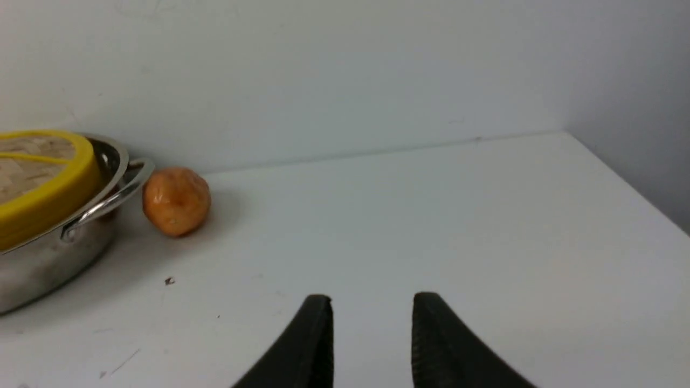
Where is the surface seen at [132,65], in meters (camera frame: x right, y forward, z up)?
(-0.250, 0.553, 0.155)

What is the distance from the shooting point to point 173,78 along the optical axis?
0.563 m

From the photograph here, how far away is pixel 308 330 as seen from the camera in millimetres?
95

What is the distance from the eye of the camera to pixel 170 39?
538 mm

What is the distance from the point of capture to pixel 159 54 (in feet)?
1.796

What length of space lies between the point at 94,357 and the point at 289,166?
0.316m

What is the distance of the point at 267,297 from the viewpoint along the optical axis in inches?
15.83

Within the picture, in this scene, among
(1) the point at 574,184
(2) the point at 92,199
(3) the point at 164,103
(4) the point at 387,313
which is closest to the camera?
(4) the point at 387,313

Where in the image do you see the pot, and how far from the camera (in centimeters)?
(48, 258), 40.5 centimeters

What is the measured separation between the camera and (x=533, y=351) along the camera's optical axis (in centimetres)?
32.4

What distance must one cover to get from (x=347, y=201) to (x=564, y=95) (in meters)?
0.295

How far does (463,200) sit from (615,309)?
18.3cm

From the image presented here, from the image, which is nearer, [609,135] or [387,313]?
[387,313]

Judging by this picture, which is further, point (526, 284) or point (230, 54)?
point (230, 54)

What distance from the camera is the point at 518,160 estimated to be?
1.835 feet

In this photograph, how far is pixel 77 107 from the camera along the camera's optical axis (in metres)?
0.579

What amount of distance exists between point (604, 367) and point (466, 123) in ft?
1.173

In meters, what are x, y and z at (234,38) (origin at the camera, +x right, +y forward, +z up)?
(-0.133, 0.540, 0.181)
